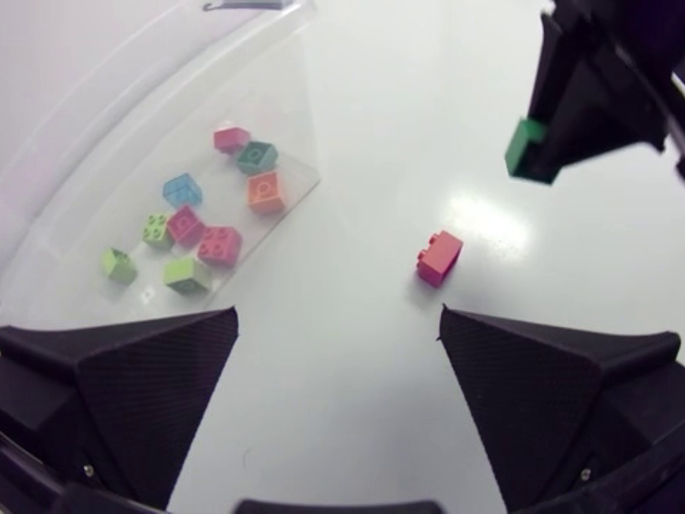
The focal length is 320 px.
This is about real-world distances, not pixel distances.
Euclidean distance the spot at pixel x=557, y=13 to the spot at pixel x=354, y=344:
26cm
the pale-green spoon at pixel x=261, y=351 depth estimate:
not in this picture
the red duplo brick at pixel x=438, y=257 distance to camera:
23cm
